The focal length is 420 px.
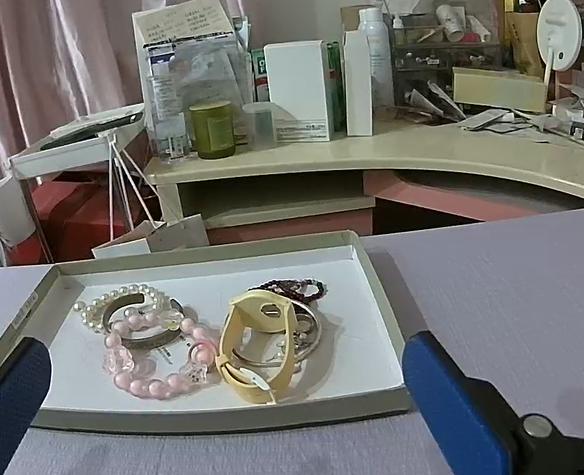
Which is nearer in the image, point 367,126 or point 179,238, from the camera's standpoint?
point 179,238

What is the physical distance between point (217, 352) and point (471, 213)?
52.4cm

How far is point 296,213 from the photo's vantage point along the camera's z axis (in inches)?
30.36

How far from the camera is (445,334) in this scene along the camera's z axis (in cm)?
29.5

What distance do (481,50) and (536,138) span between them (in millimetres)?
340

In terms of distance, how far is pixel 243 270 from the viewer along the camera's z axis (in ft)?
1.29

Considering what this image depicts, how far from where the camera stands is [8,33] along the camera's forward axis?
810 millimetres

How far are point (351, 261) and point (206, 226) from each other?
42.3cm

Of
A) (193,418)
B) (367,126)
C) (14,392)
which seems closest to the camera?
(14,392)

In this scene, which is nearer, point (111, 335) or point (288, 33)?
point (111, 335)

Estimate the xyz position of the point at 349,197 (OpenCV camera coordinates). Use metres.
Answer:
(0.107, -0.072, 0.778)

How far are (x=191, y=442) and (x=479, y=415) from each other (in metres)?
0.20

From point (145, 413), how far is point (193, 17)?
803 millimetres

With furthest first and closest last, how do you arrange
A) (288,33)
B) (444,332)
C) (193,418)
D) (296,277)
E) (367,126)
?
(288,33) > (367,126) > (296,277) > (444,332) > (193,418)

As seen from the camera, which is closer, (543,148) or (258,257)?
(258,257)

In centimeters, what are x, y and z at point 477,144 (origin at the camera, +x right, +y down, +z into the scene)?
(34.3, -16.3, 71.2)

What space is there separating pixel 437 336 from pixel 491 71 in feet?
2.55

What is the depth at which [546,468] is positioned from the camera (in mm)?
59

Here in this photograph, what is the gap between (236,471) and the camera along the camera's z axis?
212mm

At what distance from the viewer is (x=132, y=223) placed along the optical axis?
0.71 metres

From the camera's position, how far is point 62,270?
383mm

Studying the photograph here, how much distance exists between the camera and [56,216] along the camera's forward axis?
0.71 metres

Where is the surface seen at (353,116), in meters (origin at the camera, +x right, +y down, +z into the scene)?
(0.122, -0.228, 0.786)
